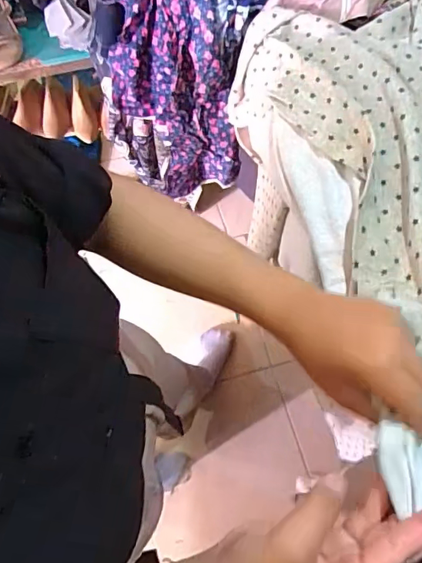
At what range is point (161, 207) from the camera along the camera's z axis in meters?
0.39

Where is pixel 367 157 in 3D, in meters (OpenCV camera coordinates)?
(0.164, -0.132, 0.490)

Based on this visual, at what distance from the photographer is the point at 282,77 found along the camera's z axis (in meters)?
0.56

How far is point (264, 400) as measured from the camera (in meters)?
1.31

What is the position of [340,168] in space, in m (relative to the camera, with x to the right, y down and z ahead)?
(0.137, -0.120, 0.495)

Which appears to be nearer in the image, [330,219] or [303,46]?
[330,219]

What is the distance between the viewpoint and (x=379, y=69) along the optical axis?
0.52 m

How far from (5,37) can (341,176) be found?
2.752 feet

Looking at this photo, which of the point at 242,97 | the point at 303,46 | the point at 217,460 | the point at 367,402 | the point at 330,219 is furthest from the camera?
the point at 217,460

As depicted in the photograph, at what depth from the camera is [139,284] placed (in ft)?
4.79

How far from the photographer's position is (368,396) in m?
0.33

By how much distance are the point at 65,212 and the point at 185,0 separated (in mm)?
422

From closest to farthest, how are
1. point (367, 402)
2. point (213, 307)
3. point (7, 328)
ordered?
point (7, 328)
point (367, 402)
point (213, 307)

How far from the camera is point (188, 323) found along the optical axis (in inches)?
55.30

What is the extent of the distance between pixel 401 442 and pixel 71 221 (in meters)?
0.27

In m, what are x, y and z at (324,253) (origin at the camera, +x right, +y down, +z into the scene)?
(0.119, -0.031, 0.501)

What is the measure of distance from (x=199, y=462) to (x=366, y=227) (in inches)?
38.10

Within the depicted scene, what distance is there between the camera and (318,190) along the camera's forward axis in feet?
1.67

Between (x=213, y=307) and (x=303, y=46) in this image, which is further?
(x=213, y=307)

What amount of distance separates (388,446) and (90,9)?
3.338 ft

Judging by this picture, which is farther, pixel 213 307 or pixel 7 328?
pixel 213 307

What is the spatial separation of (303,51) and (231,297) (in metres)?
0.37

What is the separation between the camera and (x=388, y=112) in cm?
50.5
